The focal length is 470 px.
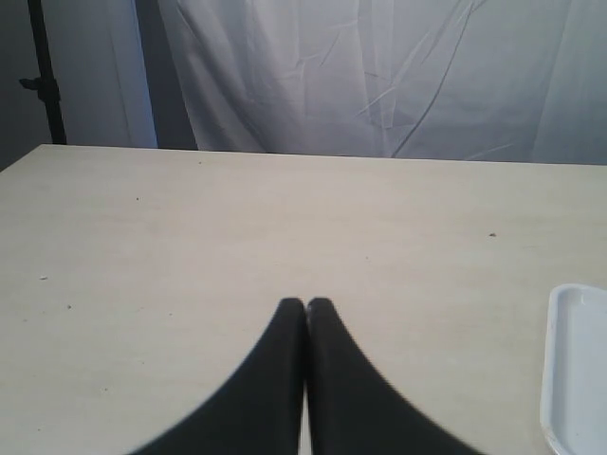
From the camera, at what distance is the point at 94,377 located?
0.336 m

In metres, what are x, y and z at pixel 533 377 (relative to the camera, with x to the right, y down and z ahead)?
(0.169, 0.125, 0.344)

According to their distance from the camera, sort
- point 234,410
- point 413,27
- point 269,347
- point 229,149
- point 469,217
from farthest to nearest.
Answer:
point 229,149 > point 413,27 > point 469,217 > point 269,347 > point 234,410

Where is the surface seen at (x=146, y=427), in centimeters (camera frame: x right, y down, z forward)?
(-10.0, 14.2, 30.3)

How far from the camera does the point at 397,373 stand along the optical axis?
345mm

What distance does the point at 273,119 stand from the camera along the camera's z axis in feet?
2.803

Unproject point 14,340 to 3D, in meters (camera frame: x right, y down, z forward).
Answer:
(-0.221, 0.104, 0.364)

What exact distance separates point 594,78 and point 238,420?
2.783 feet

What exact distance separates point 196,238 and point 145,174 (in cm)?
17.8

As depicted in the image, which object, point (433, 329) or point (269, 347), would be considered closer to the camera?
point (269, 347)

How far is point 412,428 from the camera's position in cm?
6.5

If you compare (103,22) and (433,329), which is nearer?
(433,329)

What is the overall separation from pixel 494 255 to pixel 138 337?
0.344 metres

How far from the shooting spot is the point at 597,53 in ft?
2.363

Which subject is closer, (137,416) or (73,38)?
(137,416)

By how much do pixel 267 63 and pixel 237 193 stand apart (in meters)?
0.316

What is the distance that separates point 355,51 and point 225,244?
1.440 feet

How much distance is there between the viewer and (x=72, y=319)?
1.262ft

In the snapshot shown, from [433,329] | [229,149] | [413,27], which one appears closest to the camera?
[433,329]

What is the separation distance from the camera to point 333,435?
0.063m

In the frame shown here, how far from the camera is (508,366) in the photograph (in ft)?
1.155

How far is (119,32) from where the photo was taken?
890 mm

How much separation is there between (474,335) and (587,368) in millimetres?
81
